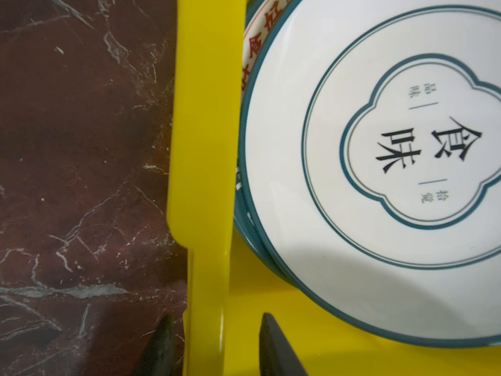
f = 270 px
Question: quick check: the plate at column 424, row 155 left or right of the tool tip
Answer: right

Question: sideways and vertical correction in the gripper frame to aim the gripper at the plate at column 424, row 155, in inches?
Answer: 4.8 to the right; 1.0 up

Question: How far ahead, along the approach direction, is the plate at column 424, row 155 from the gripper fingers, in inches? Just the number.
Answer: 3.2

